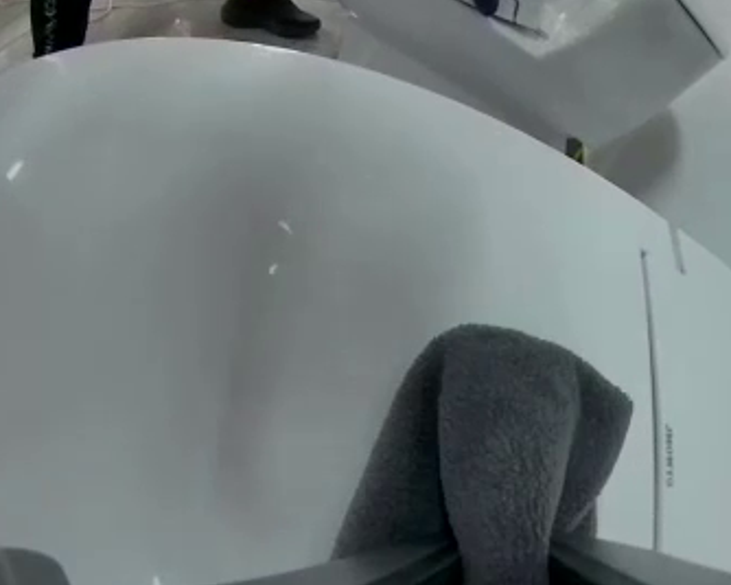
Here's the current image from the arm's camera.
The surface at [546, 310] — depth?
About 132 millimeters.

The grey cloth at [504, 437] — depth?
About 83 millimeters.

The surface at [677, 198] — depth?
About 457 millimeters.

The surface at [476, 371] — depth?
About 95 millimeters.

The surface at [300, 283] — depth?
About 125 millimeters.

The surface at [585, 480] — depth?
About 79 millimeters.

